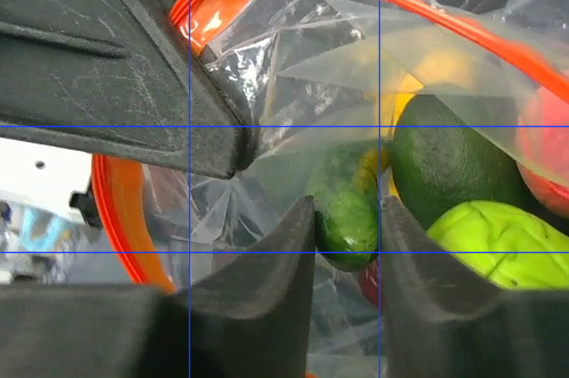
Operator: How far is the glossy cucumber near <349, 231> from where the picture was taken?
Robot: 0.129m
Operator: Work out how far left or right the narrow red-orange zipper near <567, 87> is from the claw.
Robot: right 0.043m
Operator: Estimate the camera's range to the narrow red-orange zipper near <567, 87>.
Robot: 0.090m
